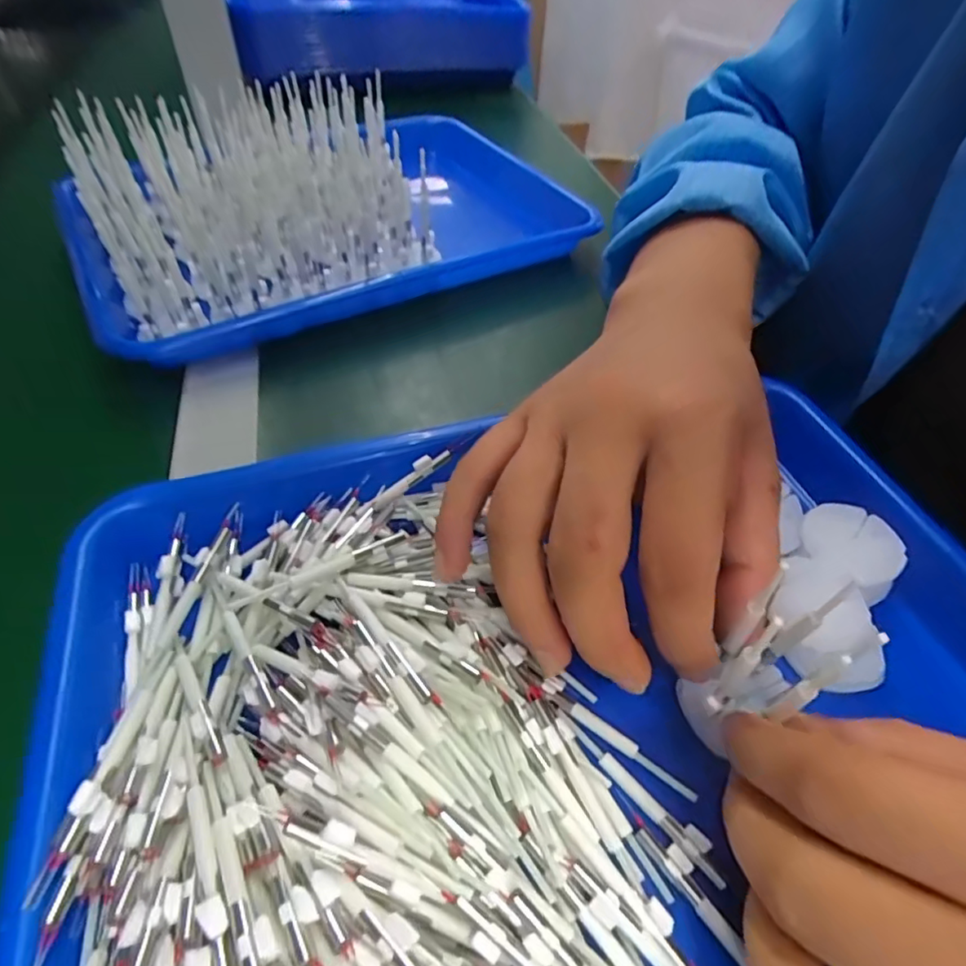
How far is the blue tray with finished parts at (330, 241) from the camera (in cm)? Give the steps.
Edges: (68, 258), (602, 220)
Actual size ≈ 37.3 cm
Apparent size = √((602 − 68)² + (258 − 220)²) = 535 px
Focal length ≈ 570 px
Depth = focal length × actual size ÷ apparent size = 570 × 37.3 ÷ 535 = 39.7 cm
